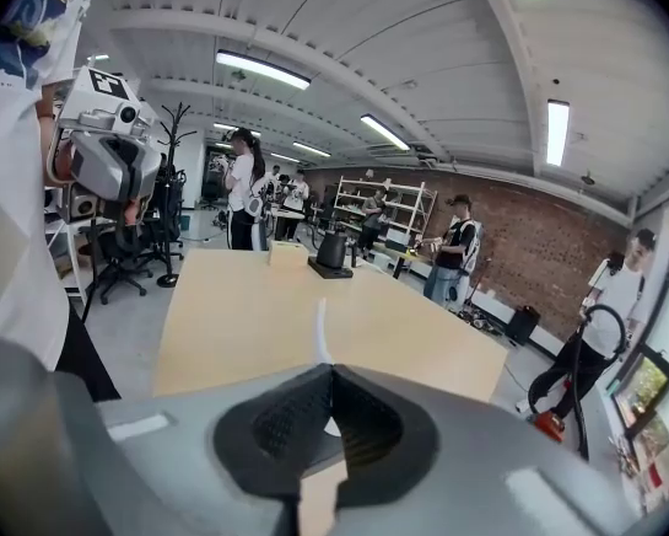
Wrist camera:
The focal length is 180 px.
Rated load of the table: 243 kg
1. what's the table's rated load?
The table is rated for 243 kg.
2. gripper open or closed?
The jaws look closed or nearly closed, with their tips together.
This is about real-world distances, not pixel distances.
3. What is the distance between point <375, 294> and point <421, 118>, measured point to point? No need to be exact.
3.4 metres
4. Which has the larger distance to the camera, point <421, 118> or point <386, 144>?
point <386, 144>
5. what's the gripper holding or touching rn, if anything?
Nothing that I can see
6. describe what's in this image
A fisheye view over a gripper's dark jaws shows a light wooden table with a black kettle on it, in a workshop-like room where several people are standing around.
